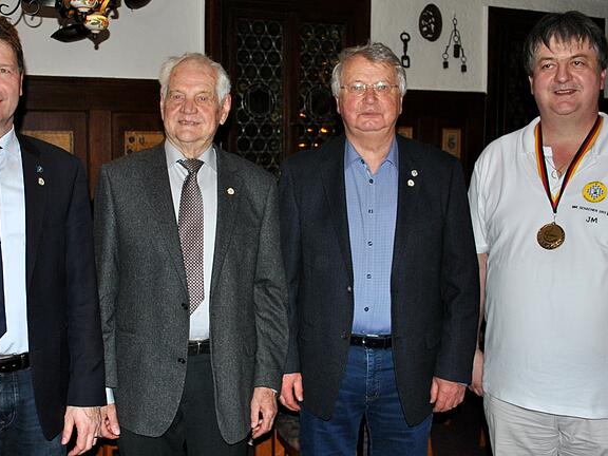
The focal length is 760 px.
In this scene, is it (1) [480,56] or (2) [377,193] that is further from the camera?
(1) [480,56]

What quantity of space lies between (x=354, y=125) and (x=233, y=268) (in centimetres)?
67

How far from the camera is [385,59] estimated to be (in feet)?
8.91

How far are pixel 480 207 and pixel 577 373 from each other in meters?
0.68

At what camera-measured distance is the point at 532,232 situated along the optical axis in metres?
2.64

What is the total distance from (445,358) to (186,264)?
99cm

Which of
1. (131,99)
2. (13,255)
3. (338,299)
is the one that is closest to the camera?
(13,255)

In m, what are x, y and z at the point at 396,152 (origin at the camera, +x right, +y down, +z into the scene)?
(0.34, -0.28, 2.80)

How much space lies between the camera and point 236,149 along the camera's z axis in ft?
20.6

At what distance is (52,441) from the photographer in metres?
2.31

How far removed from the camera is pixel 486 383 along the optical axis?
9.27 ft

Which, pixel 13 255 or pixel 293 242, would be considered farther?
pixel 293 242

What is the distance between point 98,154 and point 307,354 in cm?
368

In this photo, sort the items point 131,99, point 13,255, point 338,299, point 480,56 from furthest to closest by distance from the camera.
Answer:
point 480,56
point 131,99
point 338,299
point 13,255

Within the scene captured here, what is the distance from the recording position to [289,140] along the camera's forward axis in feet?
21.3

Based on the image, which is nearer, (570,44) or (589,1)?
(570,44)

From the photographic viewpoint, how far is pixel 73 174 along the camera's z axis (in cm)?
242

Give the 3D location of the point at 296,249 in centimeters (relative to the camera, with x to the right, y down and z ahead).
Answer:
(-3, 8, 271)

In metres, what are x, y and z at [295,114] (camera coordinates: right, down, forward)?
(-0.08, -0.98, 6.52)

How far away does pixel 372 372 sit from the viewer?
8.69 feet

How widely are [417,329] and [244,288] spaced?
0.63 m

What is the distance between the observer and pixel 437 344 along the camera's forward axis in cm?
274

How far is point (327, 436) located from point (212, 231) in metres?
0.85
